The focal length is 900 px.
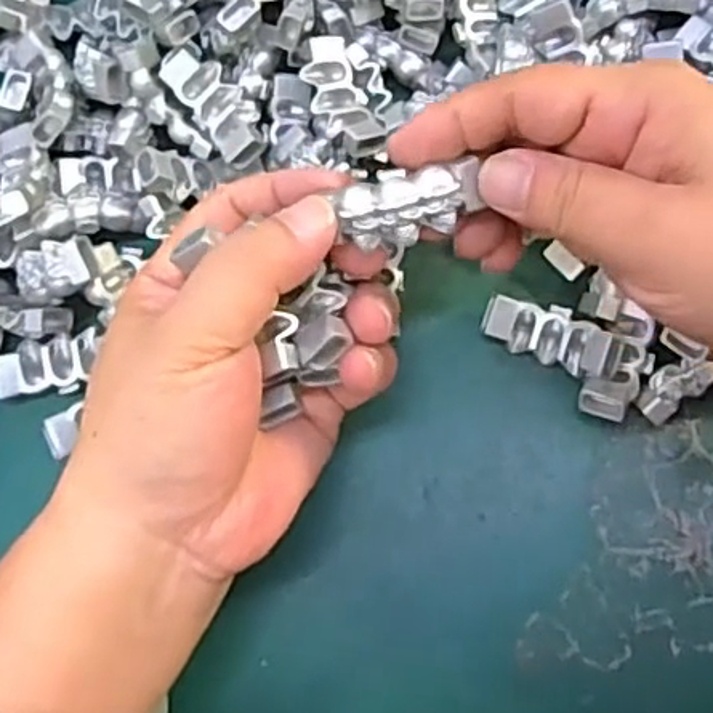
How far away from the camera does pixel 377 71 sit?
32.7 centimetres

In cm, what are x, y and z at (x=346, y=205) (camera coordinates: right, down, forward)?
(-0.2, -4.2, 24.3)

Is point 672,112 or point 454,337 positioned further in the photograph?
point 454,337

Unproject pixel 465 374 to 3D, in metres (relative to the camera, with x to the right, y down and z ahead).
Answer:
(0.039, 0.005, 0.320)

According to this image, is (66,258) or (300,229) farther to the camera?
(66,258)

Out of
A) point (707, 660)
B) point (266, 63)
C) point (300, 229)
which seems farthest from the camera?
point (266, 63)

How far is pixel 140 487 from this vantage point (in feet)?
0.78

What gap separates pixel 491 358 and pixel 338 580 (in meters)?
0.09

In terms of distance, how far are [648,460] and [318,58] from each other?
0.601ft

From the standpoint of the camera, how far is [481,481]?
0.31m

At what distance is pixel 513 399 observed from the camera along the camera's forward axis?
1.043ft

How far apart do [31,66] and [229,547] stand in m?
0.20

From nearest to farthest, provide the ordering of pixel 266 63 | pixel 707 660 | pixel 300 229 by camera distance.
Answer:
pixel 300 229
pixel 707 660
pixel 266 63

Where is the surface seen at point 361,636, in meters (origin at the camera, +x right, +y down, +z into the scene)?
(0.003, 0.087, 0.306)

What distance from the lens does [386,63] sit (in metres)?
0.33

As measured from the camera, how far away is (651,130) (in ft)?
0.71

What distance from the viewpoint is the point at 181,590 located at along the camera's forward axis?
0.829 feet

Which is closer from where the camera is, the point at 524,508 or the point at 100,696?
the point at 100,696

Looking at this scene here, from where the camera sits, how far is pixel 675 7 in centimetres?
31.4

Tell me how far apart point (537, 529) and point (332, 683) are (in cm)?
8.1

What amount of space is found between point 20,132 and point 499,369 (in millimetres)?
194

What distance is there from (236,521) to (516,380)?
0.381ft

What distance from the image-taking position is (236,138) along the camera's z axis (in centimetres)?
31.8
